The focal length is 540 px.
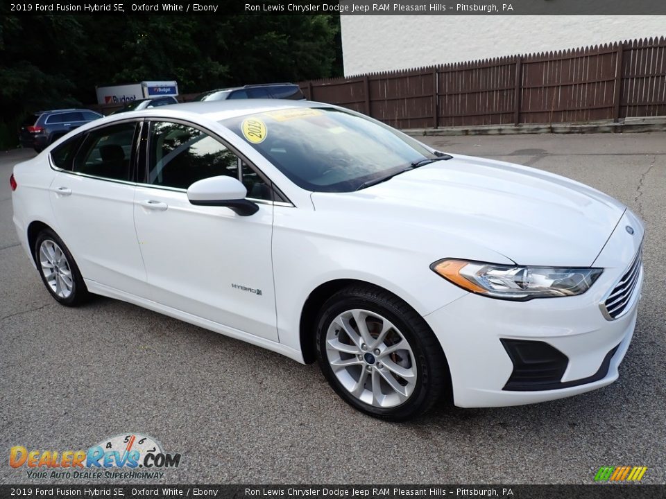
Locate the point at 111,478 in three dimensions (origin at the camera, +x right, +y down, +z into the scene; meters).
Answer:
(-1.03, 1.07, 2.51)

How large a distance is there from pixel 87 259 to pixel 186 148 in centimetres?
133

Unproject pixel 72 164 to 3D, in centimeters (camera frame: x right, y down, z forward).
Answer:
(-202, -66, 418)

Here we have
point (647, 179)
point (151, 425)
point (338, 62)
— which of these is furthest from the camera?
point (338, 62)

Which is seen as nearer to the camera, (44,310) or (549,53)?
(44,310)

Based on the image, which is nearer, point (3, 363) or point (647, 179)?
point (3, 363)

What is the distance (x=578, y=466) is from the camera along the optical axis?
7.59 feet

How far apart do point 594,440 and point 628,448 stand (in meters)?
0.14

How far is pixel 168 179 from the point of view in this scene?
3.43 meters

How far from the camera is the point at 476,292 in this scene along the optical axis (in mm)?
2244

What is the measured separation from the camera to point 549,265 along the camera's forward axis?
227 cm

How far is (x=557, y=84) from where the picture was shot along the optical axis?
1440 cm

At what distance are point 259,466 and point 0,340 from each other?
2.61 meters

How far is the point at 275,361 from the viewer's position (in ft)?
11.1

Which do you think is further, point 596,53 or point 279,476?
point 596,53

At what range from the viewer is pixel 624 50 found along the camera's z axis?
13219 millimetres

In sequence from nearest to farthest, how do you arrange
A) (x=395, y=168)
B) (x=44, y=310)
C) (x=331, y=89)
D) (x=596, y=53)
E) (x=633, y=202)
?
(x=395, y=168) → (x=44, y=310) → (x=633, y=202) → (x=596, y=53) → (x=331, y=89)

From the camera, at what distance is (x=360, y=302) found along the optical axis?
8.34ft

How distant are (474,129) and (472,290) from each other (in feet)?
46.1

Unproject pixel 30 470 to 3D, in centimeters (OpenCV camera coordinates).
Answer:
(-144, 105, 257)

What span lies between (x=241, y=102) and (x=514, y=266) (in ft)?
7.69

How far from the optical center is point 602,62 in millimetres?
13625

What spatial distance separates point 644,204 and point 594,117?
359 inches
